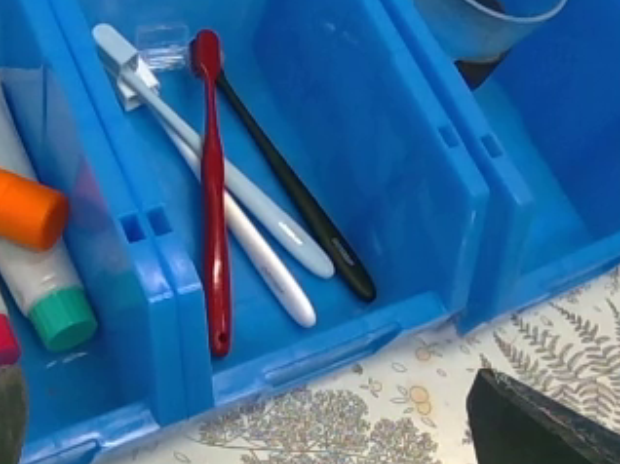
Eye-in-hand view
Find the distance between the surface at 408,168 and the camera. The camera is 37.7 cm from the surface at 408,168.
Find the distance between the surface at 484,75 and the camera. The camera is 46.3 cm from the surface at 484,75.
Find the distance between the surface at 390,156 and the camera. The camera is 38.7 cm from the surface at 390,156.
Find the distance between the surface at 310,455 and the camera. The camera is 38.3 cm from the surface at 310,455.
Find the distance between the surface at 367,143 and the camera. The camera is 40.1 cm from the surface at 367,143.
